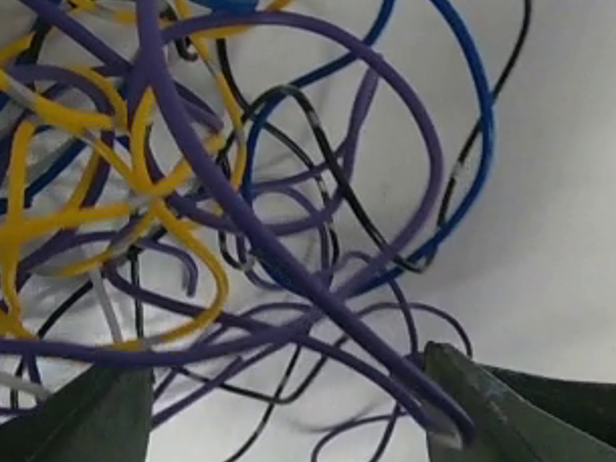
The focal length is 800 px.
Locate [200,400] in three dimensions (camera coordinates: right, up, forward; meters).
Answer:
(-0.026, -0.041, 0.188)

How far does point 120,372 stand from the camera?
12.5cm

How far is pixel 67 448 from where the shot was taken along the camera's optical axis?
9.4cm

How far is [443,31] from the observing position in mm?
162

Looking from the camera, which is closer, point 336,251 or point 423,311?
point 336,251

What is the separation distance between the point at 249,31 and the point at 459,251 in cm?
10.6

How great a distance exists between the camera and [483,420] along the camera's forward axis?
104mm

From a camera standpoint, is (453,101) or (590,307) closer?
(453,101)

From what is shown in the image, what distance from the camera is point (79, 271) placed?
0.136 metres

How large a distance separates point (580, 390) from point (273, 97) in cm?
10.8

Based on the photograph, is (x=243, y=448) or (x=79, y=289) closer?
(x=79, y=289)

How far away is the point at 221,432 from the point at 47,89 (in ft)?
0.377

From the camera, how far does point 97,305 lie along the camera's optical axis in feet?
0.503

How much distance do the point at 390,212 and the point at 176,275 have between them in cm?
5.6

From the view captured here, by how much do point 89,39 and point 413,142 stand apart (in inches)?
3.84

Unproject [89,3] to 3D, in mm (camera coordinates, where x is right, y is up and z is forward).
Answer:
(-30, 32, 111)

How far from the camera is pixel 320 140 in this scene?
0.149m

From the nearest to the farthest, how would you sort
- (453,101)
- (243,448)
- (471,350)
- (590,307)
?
(453,101)
(243,448)
(471,350)
(590,307)

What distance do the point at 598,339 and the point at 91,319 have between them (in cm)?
23.5

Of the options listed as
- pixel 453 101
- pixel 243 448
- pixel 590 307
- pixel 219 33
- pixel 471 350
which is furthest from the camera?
pixel 590 307

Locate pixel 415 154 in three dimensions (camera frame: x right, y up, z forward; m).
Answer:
(0.024, 0.017, 0.181)

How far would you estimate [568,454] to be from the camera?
8.9 centimetres

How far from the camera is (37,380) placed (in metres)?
0.151
